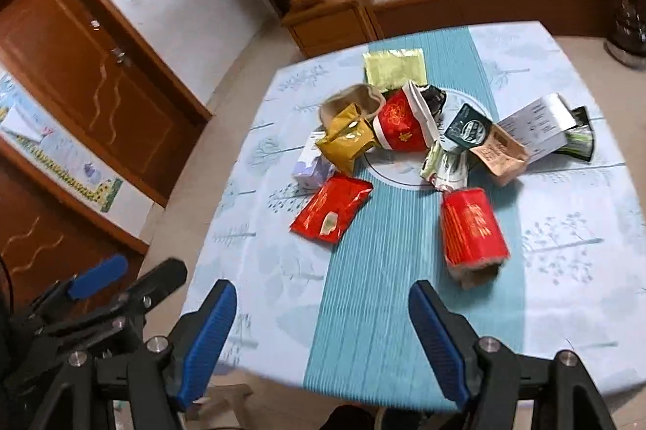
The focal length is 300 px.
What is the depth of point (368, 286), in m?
0.32
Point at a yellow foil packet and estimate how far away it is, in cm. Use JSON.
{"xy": [349, 136], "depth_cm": 38.6}
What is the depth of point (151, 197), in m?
1.78
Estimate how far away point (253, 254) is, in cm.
41.7
